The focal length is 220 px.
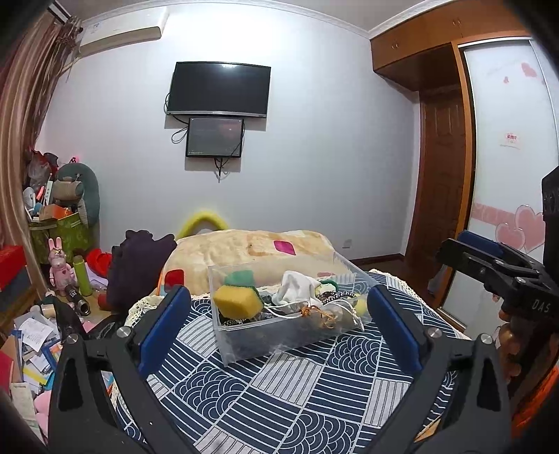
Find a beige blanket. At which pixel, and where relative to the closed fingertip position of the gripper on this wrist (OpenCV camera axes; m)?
[251,248], offset (-0.110, 0.052, 0.690)

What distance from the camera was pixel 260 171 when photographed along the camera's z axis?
1.578m

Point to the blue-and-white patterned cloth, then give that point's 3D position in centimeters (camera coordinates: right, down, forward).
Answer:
[280, 391], at (0.0, 20.1, 20.4)

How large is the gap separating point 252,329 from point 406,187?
2.403 m

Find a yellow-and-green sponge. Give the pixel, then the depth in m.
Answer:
[237,301], 0.228 m

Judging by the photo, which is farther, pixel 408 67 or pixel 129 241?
pixel 408 67

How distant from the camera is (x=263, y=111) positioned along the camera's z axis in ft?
4.592

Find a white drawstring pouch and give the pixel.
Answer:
(297, 288)

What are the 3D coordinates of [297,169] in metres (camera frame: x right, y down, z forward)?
(0.139, -0.444, 1.659)

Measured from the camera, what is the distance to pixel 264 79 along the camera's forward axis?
1325 millimetres

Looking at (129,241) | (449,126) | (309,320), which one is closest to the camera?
(309,320)

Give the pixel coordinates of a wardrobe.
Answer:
(507,139)

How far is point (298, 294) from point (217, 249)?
0.576 meters

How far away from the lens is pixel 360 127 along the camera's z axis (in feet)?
5.644

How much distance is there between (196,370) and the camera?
0.222 meters

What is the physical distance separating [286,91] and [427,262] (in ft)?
7.011

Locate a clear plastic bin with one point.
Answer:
(240, 344)

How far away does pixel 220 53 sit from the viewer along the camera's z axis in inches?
47.82

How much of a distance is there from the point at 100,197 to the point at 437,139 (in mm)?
3138

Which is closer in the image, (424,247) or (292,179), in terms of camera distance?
(292,179)

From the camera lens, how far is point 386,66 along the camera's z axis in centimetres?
143.5

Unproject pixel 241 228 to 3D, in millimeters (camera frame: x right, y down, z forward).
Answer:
(-295, 22, 1653)

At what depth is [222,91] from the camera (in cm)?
126.8
